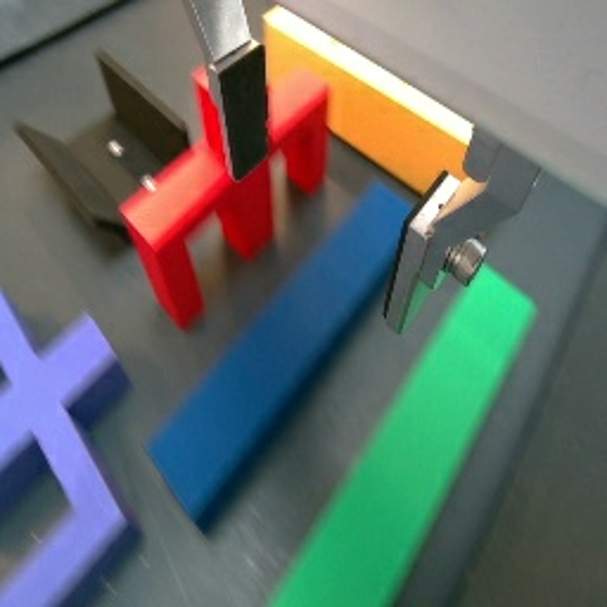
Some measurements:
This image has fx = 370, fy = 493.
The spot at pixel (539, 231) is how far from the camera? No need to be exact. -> Approx. 294 mm
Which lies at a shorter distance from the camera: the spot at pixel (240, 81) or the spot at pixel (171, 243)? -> The spot at pixel (240, 81)
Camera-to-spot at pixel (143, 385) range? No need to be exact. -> Approx. 237 mm
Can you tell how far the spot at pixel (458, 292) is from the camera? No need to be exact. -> Approx. 269 mm
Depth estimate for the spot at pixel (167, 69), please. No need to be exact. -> Approx. 393 mm
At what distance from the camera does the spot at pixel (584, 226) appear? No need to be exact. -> Approx. 297 mm
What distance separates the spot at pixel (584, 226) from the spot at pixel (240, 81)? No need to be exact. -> Approx. 298 mm
